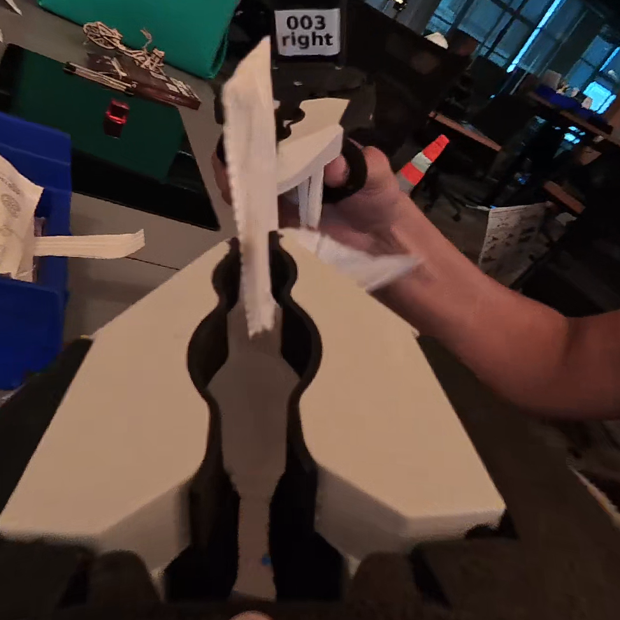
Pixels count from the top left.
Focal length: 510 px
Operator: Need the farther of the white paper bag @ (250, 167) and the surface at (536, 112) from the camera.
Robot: the surface at (536, 112)
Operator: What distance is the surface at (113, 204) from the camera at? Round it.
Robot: 56 centimetres
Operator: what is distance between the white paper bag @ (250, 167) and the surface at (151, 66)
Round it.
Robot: 104 centimetres
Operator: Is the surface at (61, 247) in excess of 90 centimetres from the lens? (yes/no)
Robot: no
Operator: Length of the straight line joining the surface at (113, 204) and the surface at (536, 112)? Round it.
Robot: 425 centimetres
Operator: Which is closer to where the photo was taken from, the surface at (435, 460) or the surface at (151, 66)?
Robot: the surface at (435, 460)
